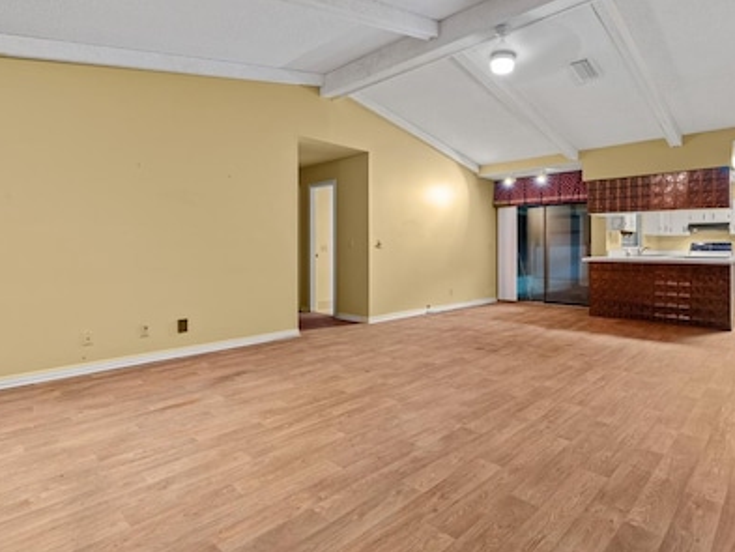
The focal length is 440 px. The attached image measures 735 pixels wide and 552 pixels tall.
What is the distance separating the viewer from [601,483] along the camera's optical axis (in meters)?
1.97

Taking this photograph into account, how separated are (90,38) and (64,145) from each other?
0.96 m

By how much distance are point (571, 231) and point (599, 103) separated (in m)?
3.16

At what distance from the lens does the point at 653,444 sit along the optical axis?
2.29 meters

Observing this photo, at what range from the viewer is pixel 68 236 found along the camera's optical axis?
4.36 metres

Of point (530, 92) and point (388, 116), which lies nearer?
point (530, 92)

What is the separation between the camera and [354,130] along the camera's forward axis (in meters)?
6.01

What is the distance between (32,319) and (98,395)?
104cm

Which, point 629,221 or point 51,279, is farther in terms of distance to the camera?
point 629,221

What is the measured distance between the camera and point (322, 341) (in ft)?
17.7

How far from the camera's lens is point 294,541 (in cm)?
183

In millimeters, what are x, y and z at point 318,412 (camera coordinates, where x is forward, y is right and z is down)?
(3149, -281, 919)

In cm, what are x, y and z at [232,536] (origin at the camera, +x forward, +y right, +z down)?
(191, -49, 102)

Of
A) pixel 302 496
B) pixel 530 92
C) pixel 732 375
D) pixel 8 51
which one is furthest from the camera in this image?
pixel 530 92

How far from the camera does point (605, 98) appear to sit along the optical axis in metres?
4.87

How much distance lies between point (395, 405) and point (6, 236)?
138 inches

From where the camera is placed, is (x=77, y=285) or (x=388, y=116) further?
(x=388, y=116)

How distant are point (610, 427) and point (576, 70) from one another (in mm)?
3764

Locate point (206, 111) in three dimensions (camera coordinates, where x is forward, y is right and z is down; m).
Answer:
(4.91, -1.64, -1.79)

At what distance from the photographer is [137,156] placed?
4.60m

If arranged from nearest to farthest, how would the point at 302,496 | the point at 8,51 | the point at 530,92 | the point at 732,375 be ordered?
the point at 302,496 < the point at 732,375 < the point at 8,51 < the point at 530,92

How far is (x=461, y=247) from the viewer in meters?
7.69

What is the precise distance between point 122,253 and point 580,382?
434cm
